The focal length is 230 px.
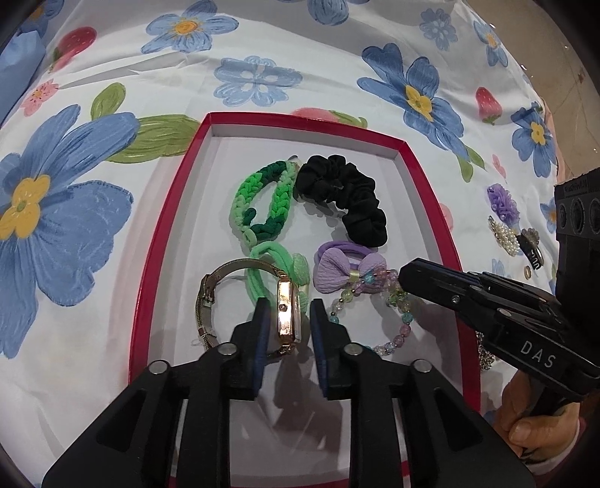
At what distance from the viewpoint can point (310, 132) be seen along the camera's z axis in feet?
0.692

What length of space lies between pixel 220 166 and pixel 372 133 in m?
0.158

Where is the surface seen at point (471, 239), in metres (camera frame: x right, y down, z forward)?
(0.215, -0.008, 0.211)

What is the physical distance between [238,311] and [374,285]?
0.089 m

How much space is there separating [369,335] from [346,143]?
0.610ft

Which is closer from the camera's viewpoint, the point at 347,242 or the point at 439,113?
the point at 347,242

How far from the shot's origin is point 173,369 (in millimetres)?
68

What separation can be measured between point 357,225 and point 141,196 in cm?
16.1

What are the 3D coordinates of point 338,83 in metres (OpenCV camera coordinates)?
(0.070, -0.232, 0.264)

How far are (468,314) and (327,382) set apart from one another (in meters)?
0.082

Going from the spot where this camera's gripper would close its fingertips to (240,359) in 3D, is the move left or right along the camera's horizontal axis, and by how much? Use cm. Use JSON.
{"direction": "left", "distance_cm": 1.7}

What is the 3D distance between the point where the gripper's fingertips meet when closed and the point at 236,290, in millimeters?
34

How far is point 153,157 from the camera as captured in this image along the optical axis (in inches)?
6.41

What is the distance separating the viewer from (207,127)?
18.6 cm

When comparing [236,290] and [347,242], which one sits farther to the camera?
[347,242]

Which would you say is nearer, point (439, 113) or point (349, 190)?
point (349, 190)

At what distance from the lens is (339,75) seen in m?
0.274

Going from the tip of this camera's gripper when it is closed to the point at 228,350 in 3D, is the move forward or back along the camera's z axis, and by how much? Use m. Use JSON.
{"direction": "back", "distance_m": 0.054}

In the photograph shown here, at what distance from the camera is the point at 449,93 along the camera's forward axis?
0.346 metres

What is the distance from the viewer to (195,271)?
0.137 metres

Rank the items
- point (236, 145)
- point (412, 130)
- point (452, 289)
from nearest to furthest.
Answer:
point (452, 289), point (236, 145), point (412, 130)

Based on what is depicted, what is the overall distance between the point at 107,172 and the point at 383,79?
1.422 ft

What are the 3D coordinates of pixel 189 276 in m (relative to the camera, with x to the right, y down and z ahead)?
(-0.063, 0.018, 0.136)

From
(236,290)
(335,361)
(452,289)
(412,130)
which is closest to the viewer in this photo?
(335,361)

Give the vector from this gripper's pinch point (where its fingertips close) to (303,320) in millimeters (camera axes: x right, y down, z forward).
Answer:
(9, 10, 4)

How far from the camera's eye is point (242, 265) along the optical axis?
0.133 meters

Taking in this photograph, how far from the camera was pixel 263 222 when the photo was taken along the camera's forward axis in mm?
163
